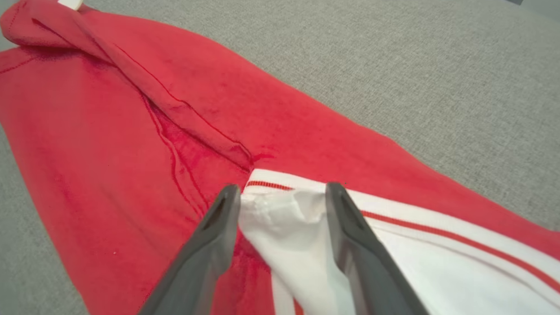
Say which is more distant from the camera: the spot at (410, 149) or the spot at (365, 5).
spot at (365, 5)
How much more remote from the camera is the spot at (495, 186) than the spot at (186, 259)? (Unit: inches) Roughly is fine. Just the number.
3
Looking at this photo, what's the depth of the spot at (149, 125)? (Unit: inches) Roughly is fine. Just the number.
6
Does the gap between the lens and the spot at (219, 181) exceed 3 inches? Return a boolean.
true
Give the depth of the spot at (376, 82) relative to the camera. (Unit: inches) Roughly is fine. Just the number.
7
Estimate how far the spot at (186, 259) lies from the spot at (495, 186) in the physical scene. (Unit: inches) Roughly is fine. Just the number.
6
